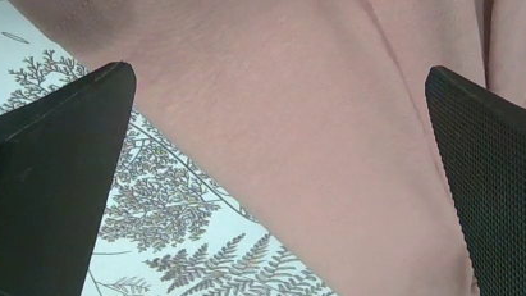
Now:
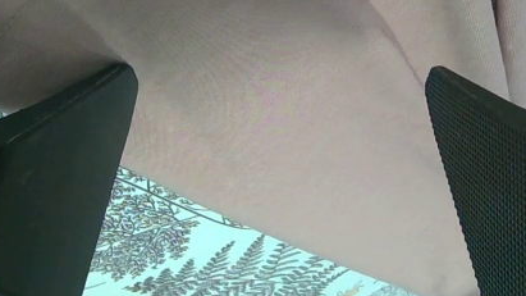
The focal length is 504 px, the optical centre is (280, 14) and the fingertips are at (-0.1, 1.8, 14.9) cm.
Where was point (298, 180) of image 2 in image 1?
[307, 183]
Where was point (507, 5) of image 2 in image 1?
[497, 41]
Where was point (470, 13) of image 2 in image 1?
[460, 44]
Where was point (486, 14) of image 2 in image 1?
[474, 46]
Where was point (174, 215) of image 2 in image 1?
[202, 195]
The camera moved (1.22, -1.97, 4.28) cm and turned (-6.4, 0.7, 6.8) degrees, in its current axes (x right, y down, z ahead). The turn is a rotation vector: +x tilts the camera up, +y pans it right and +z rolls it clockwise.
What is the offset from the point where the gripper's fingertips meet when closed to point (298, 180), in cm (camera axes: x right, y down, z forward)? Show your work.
In image 1: (307, 183)
Lens distortion: small
With the camera's turn undone = (307, 183) rotated by (6.4, -0.7, -6.8) degrees = (316, 119)
Disparity in y = 119 − 180 = -61 px
Pixels from centre = 119 − 14 = 105 px
Depth = (focal length × move down − pixels from centre × move ahead) ÷ disparity = (504 × (-1.97) − 105 × 4.28) ÷ (-61) = (-992.88 − 449.4) ÷ (-61) = -1442.28 ÷ (-61) = 23.6 cm
Right of the camera = (x − centre x) × depth ÷ focal length = (298 − 280) × 23.6 ÷ 504 = 0.8 cm
Down from the camera = (y − centre y) × depth ÷ focal length = (180 − 14) × 23.6 ÷ 504 = 7.8 cm
From the fingertips = (right, down, depth) − fingertips = (0.8, 7.8, 23.6) − (-0.1, 1.8, 14.9) = (0.9, 6.0, 8.7) cm
Is that point where the fingertips would close? no
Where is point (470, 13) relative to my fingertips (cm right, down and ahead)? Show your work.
In image 1: (460, 44)
Lens distortion: small
With the camera's turn undone = (460, 44) rotated by (6.4, -0.7, -6.8) degrees = (452, -33)
Disparity in y = -33 − 13 = -46 px
Pixels from centre = -33 − 14 = -47 px
Depth = (focal length × move down − pixels from centre × move ahead) ÷ disparity = (504 × (-1.97) − (-47) × 4.28) ÷ (-46) = (-992.88 − (-201.16)) ÷ (-46) = -791.72 ÷ (-46) = 17.2 cm
Right of the camera = (x − centre x) × depth ÷ focal length = (470 − 280) × 17.2 ÷ 504 = 6.5 cm
Down from the camera = (y − centre y) × depth ÷ focal length = (13 − 14) × 17.2 ÷ 504 = 0.0 cm
From the fingertips = (right, down, depth) − fingertips = (6.5, 0.0, 17.2) − (-0.1, 1.8, 14.9) = (6.6, -1.8, 2.3) cm
Is that point where the fingertips would close? no
